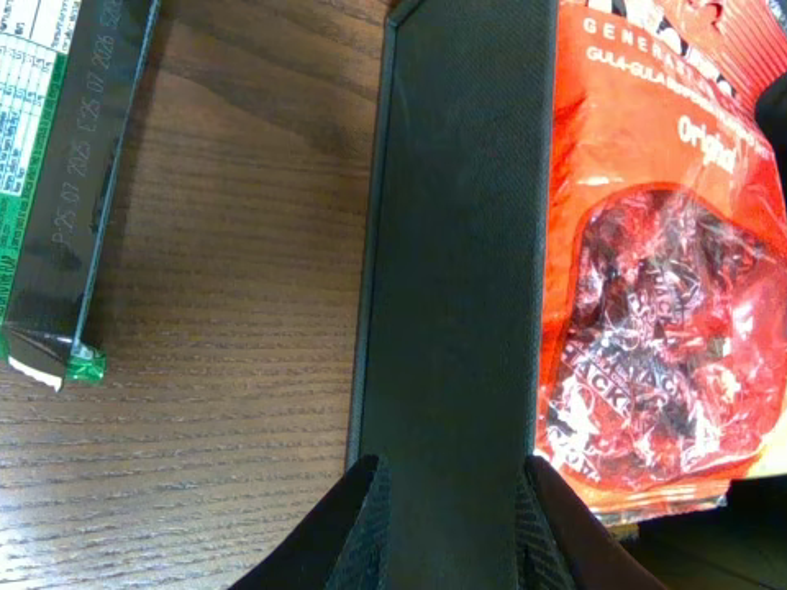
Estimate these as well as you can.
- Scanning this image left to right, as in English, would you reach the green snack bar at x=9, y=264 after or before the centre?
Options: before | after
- before
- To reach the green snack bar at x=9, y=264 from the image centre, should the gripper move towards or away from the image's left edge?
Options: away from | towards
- towards
